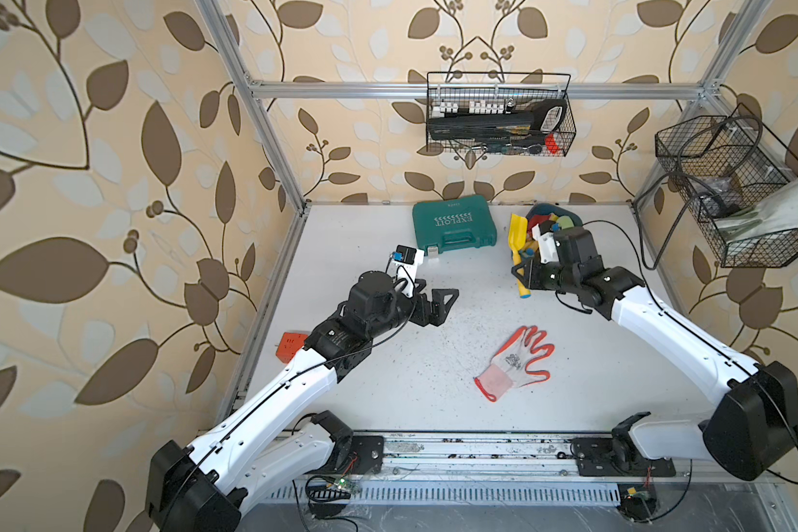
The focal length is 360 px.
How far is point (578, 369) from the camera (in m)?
0.882
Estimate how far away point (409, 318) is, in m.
0.659
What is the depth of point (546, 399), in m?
0.837
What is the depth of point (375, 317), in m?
0.580
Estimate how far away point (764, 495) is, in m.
0.713
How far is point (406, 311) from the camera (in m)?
0.647
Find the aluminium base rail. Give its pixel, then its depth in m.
(386, 468), 0.740 m
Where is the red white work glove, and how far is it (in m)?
(507, 367), 0.866 m
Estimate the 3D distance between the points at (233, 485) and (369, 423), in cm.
41.2
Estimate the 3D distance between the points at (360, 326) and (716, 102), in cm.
98.7
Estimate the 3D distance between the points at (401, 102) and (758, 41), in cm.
84.6
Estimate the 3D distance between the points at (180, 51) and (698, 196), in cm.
110.0
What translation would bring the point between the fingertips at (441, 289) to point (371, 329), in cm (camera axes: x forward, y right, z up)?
-15.6, -11.2, -4.5
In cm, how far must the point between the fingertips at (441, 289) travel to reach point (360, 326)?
22.3
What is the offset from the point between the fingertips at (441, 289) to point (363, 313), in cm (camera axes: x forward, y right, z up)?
-19.5, -11.7, -0.9
